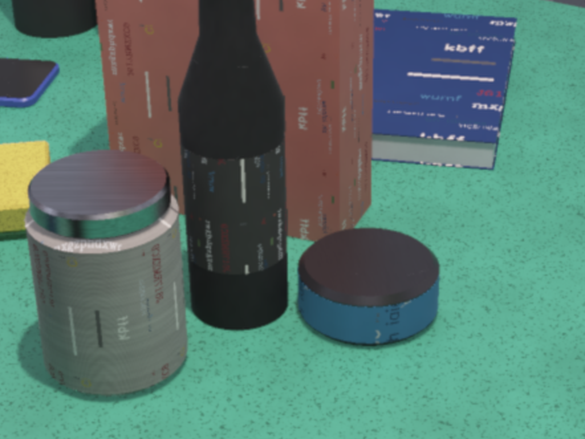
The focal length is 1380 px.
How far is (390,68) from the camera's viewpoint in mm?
1087

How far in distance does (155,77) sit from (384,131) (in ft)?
0.610

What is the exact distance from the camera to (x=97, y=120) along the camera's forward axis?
1.067 meters

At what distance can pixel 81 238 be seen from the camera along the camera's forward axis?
712 mm

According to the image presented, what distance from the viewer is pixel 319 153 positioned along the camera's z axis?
0.870 m

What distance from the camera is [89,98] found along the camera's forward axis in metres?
1.101

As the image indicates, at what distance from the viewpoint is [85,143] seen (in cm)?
103.3

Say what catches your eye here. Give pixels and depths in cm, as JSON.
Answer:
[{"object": "jar", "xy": [106, 271], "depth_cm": 71.9}, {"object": "bottle", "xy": [232, 150], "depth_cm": 75.8}]

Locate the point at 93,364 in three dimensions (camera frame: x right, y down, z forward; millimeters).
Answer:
(-108, 79, 749)

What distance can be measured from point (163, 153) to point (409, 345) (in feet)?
0.741

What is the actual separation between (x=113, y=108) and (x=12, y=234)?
10.7 cm

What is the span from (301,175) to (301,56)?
0.083 m

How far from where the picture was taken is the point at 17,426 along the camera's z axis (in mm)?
746

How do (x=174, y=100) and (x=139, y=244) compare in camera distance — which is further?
(x=174, y=100)

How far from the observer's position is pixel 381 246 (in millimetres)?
833

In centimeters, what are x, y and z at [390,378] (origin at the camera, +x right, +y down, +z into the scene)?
(5.5, 9.0, 77.6)
